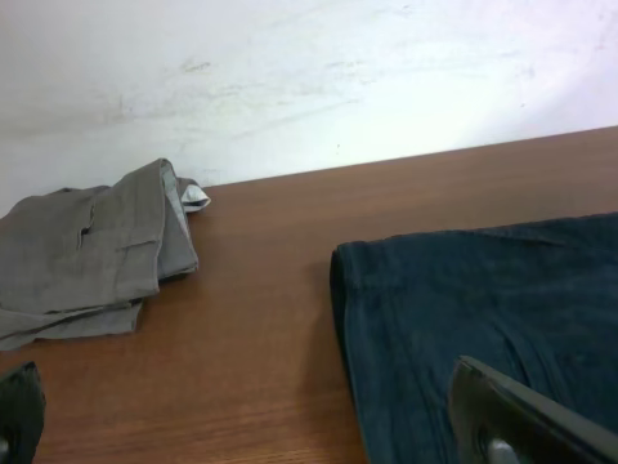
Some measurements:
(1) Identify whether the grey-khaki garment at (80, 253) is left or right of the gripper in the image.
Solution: left
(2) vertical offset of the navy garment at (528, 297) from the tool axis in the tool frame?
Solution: down 11 cm
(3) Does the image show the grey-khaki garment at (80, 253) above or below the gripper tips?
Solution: above
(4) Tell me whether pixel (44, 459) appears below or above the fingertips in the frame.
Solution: below
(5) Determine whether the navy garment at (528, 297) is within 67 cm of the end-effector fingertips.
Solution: yes
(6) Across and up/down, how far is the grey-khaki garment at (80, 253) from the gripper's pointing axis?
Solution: left 17 cm, down 13 cm
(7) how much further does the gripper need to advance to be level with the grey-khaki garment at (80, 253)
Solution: 30 cm
